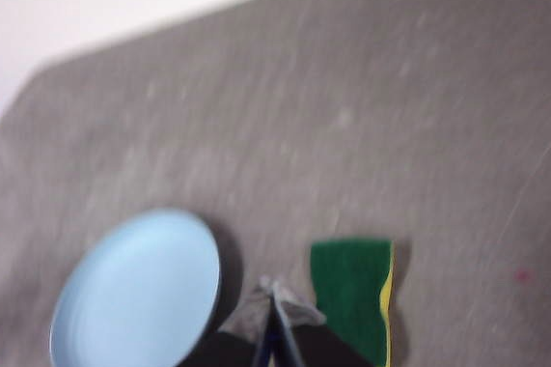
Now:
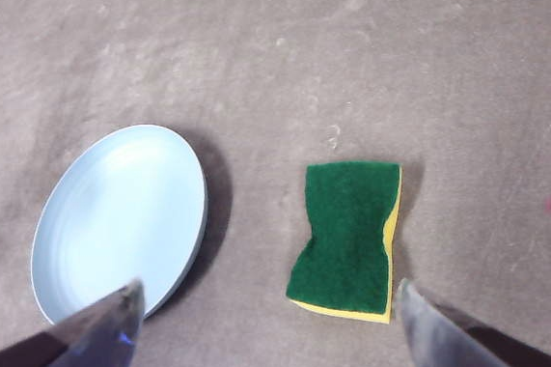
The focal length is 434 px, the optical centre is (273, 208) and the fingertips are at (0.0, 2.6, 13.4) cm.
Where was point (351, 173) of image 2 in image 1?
[350, 250]
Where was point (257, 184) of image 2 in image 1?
[266, 262]
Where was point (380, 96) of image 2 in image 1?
[371, 189]
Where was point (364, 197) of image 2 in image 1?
[362, 270]
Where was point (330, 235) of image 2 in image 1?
[333, 302]
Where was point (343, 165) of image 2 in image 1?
[342, 244]
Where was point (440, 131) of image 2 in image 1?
[423, 216]
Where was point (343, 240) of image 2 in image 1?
[345, 306]
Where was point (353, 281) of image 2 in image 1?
[356, 340]
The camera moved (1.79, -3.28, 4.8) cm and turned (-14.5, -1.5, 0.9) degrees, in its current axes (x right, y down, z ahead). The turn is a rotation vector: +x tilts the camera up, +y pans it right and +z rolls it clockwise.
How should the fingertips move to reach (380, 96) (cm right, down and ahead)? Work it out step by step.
Same point in image 1: (371, 189)
Lens distortion: small
Without the rotation = (371, 189) rotated by (14.5, 1.5, -0.9) degrees = (387, 73)
Shift in y = 73 - 96 = -23 px
Pixels from centre = 73 - 208 = -135 px
Depth = (focal length * move down - pixels from centre * move ahead) / shift = (434 * (-3.28) - (-135) * 4.8) / (-23) = (-1423.52 - (-648)) / (-23) = -775.52 / (-23) = 33.7 cm
Right of the camera = (x - centre x) * depth / focal length = (380 - 273) * 33.7 / 434 = 8.3 cm
Down from the camera = (y - centre y) * depth / focal length = (96 - 208) * 33.7 / 434 = -8.7 cm
Offset = (right, down, depth) - fingertips = (8.3, -8.7, 33.7) - (0.0, 2.6, 13.4) = (8.3, -11.3, 20.3) cm
If I closed now, would that point be between the fingertips? no
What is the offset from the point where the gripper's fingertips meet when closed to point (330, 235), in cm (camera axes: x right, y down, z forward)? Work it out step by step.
Same point in image 1: (333, 302)
Lens distortion: small
Without the rotation = (333, 302) rotated by (14.5, 1.5, -0.9) degrees = (344, 190)
Shift in y = 190 - 235 = -45 px
Pixels from centre = 190 - 208 = -18 px
Depth = (focal length * move down - pixels from centre * move ahead) / shift = (434 * (-3.28) - (-18) * 4.8) / (-45) = (-1423.52 - (-86.4)) / (-45) = -1337.12 / (-45) = 29.7 cm
Right of the camera = (x - centre x) * depth / focal length = (330 - 273) * 29.7 / 434 = 3.9 cm
Down from the camera = (y - centre y) * depth / focal length = (235 - 208) * 29.7 / 434 = 1.8 cm
Offset = (right, down, depth) - fingertips = (3.9, 1.8, 29.7) - (0.0, 2.6, 13.4) = (3.9, -0.8, 16.3) cm
If I closed now, would that point be between the fingertips? no
